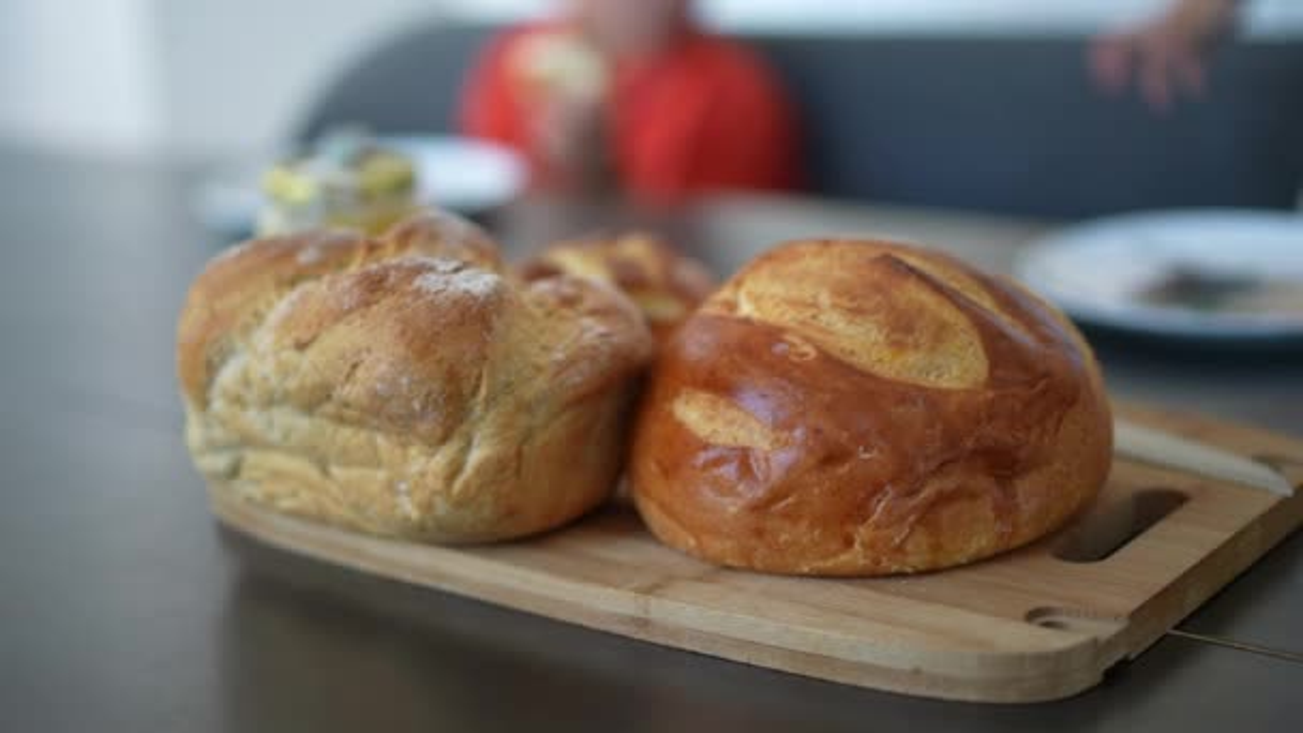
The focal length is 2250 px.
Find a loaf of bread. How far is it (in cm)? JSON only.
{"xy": [406, 382], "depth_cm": 81.5}
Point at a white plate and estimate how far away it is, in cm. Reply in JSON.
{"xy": [429, 157], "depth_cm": 171.9}
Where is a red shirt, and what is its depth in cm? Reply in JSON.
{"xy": [663, 116], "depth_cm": 212.2}
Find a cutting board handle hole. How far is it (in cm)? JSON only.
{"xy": [1117, 524], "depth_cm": 88.0}
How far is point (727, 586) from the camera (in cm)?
80.6
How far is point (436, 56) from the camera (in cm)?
247.8
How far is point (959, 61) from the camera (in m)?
2.041
